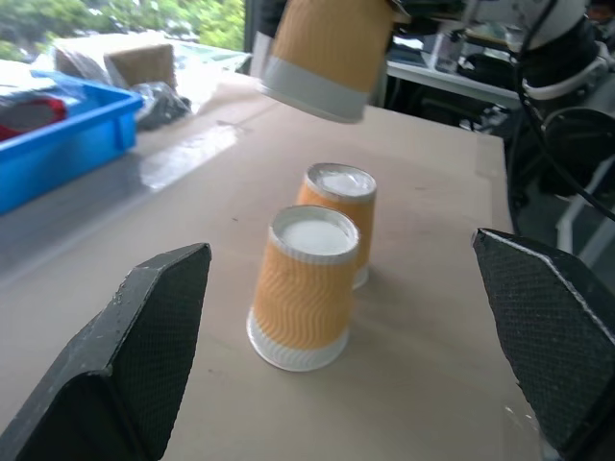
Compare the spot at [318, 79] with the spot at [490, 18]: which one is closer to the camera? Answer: the spot at [318, 79]
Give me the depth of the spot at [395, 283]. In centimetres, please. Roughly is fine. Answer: 31 centimetres
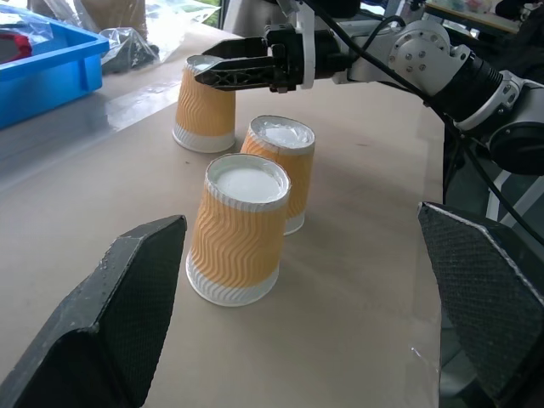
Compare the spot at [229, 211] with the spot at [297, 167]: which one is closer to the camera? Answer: the spot at [229, 211]
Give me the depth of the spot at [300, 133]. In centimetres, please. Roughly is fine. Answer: 26 centimetres
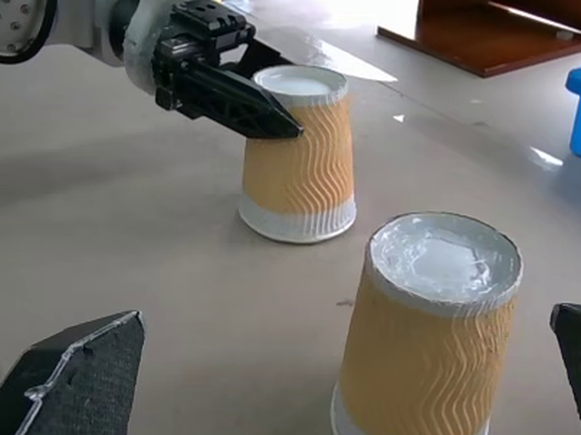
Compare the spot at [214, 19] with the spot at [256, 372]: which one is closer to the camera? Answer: the spot at [256, 372]
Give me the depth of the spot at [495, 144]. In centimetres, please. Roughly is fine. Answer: 45 centimetres
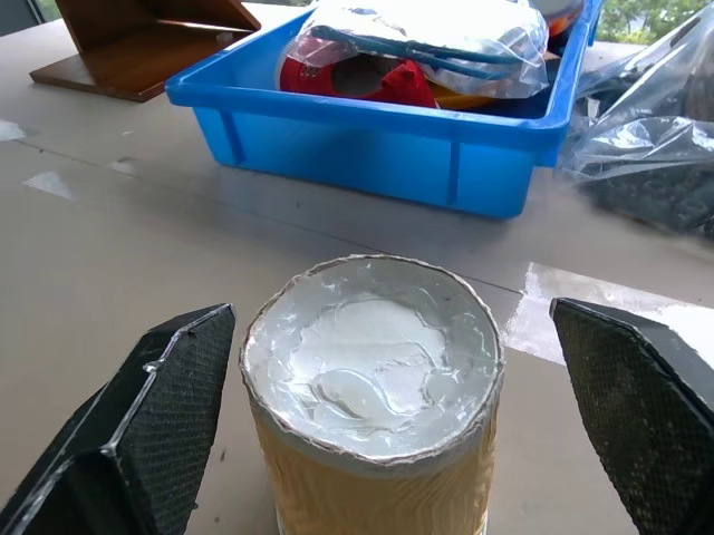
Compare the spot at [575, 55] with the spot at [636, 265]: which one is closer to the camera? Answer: the spot at [636, 265]
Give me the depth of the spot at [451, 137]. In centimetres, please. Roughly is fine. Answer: 22 centimetres
